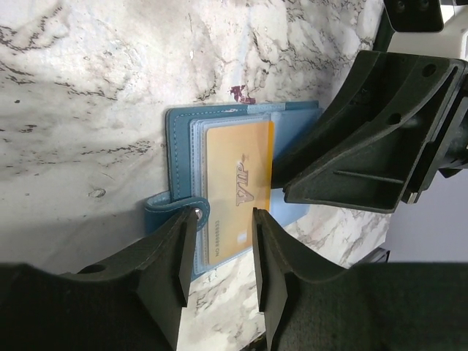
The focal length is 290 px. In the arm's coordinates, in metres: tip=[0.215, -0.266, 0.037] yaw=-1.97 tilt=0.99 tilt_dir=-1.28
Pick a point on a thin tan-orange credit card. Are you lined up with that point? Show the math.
Thin tan-orange credit card: pixel (239, 150)
Spot straight below the gripper: (196, 205)
Error right in the image ≈ 0.038 m
Error up in the image ≈ 0.027 m
Image right, in the arm's axes = (cos(yaw), sin(yaw)) = (cos(-1.97), sin(-1.97)) = (-0.389, -0.921)
Image up, in the arm's axes = (-sin(yaw), cos(yaw)) = (0.921, -0.389)
Move = error right · image right + error up · image up = 0.038 · (-0.389, -0.921) + 0.027 · (0.921, -0.389) = (0.010, -0.046) m
Goal = tip + move = (0.215, -0.266) + (0.010, -0.046) = (0.225, -0.312) m
Distance to move = √(0.010² + (-0.046)²) = 0.047 m
Lined up (within 0.02 m)? 0.047 ≥ 0.02, so no
